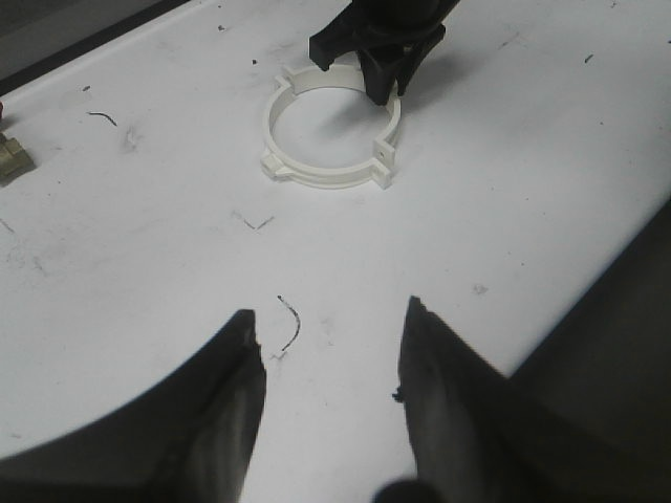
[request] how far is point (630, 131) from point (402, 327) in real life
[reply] 0.282 metres
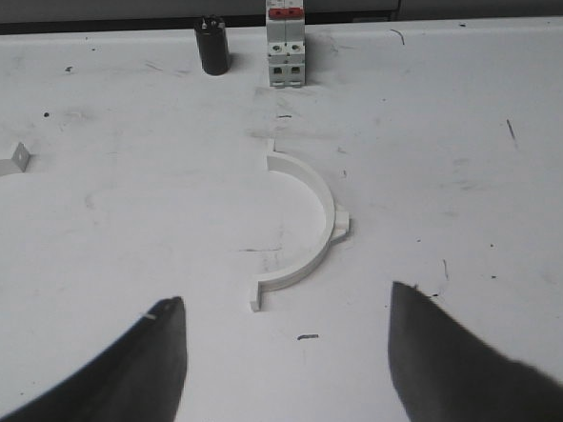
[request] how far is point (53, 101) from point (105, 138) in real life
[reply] 0.080 metres
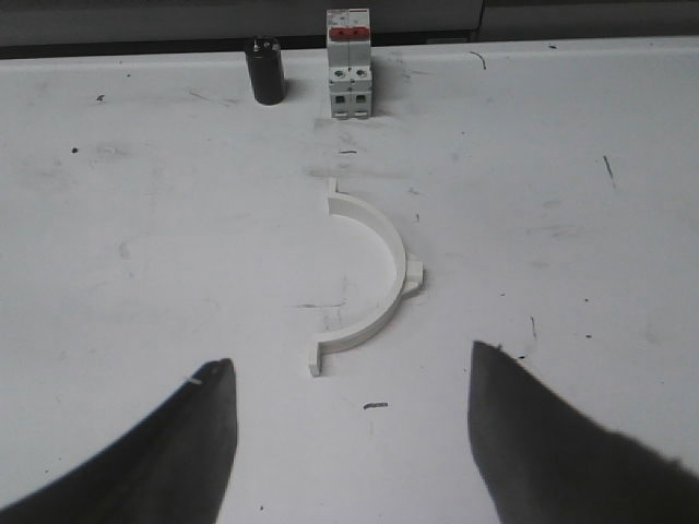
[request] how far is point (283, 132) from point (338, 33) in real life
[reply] 0.095 metres
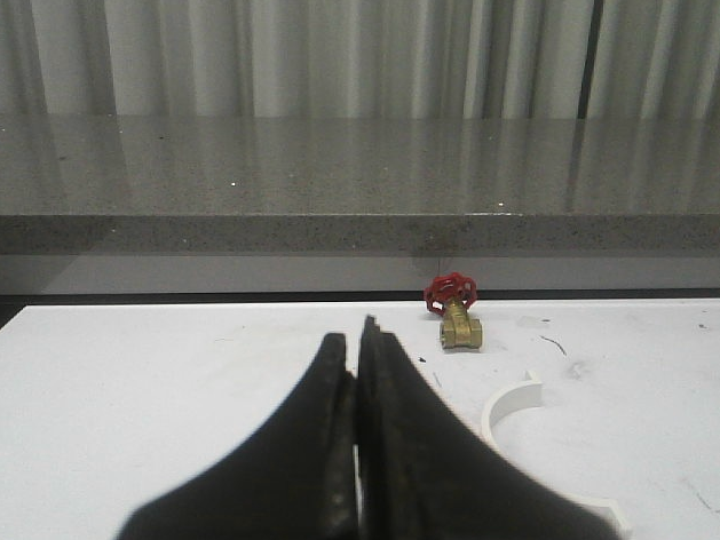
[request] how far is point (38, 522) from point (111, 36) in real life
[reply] 0.970 metres
